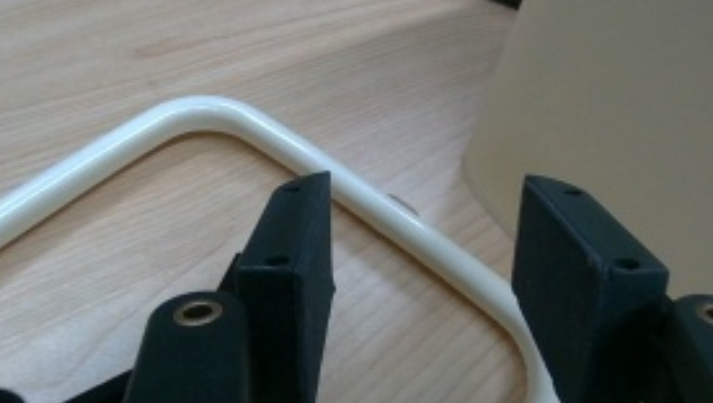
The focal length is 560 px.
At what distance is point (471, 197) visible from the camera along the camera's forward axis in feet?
0.674

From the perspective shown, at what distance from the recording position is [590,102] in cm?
15.6

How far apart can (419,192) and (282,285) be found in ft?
0.435

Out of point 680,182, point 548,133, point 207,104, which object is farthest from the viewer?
point 207,104

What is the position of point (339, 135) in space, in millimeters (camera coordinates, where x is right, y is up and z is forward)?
(-6, 25, 213)

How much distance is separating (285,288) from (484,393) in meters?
0.109

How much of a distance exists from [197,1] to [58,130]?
0.087 metres

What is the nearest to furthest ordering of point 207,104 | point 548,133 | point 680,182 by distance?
1. point 680,182
2. point 548,133
3. point 207,104

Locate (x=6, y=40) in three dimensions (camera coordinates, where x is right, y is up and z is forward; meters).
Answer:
(-0.132, 0.061, 0.216)

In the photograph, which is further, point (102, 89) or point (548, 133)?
point (102, 89)

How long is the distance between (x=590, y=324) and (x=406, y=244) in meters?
0.105

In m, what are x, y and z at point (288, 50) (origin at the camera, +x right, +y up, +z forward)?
(-0.028, 0.063, 0.236)

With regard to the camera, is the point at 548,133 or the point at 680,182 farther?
the point at 548,133

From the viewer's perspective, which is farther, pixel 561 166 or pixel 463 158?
pixel 463 158

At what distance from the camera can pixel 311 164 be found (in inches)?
7.34

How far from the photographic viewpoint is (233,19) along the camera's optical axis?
0.795 ft

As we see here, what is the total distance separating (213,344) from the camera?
0.218ft

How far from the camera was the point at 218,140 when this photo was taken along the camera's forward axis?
20.3 centimetres

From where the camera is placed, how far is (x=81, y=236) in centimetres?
17.3

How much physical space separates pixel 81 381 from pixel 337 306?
2.84 inches

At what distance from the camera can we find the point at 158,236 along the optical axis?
177 mm

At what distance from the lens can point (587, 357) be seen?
0.253 feet

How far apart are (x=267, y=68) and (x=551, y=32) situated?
0.116 metres
